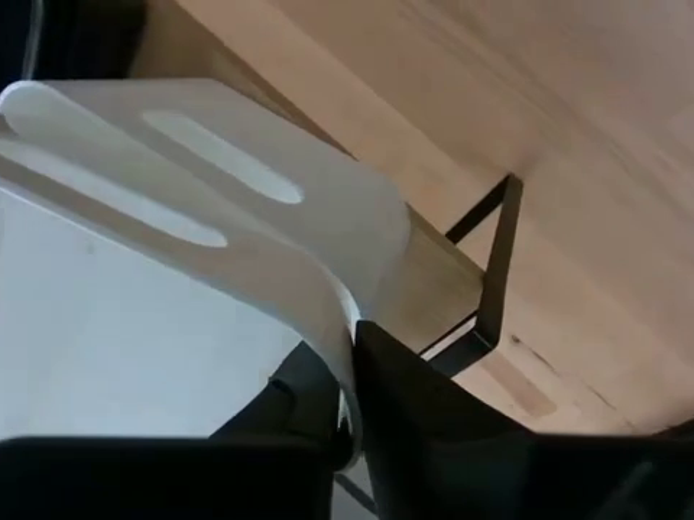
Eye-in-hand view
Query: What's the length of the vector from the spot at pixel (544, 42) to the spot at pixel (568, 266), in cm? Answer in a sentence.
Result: It comes to 15.0 cm.
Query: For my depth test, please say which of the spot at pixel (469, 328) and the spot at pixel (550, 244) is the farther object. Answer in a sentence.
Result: The farther one is the spot at pixel (550, 244).
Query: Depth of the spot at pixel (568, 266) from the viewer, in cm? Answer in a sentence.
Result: I'd say 34.2 cm.
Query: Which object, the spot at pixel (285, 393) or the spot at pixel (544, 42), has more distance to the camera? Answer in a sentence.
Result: It's the spot at pixel (544, 42).
